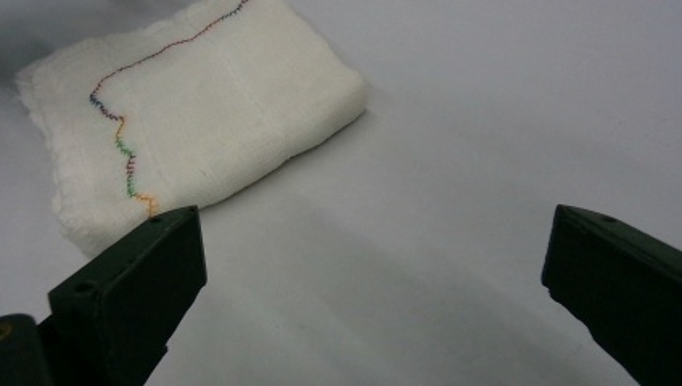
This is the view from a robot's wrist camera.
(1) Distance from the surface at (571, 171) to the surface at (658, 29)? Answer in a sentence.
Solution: The vector from the surface at (658, 29) to the surface at (571, 171) has a length of 10.8 centimetres.
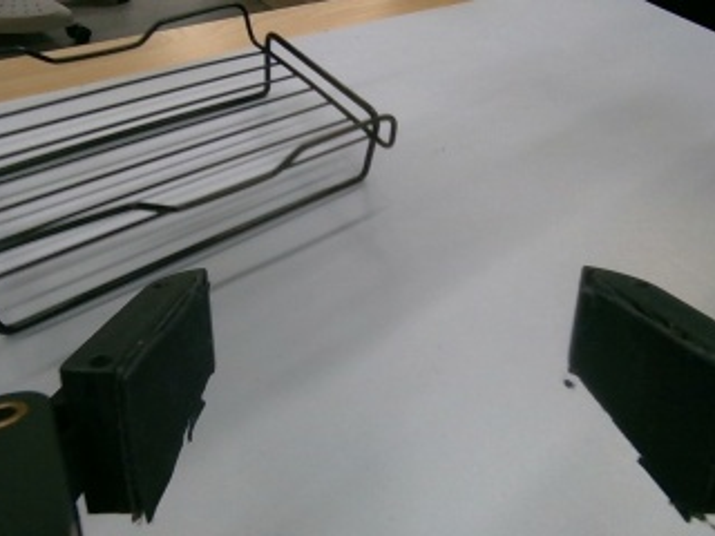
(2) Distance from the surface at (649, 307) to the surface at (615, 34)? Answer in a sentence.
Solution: The vector from the surface at (615, 34) to the surface at (649, 307) has a length of 52.4 centimetres.
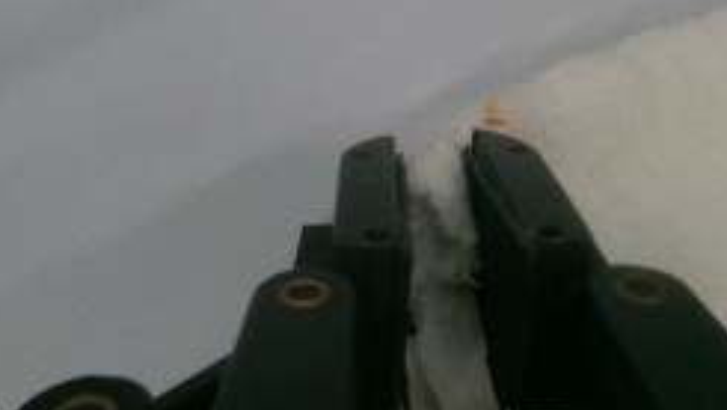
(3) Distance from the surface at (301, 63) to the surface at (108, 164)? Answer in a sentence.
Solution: The vector from the surface at (108, 164) to the surface at (301, 63) has a length of 4.0 centimetres.
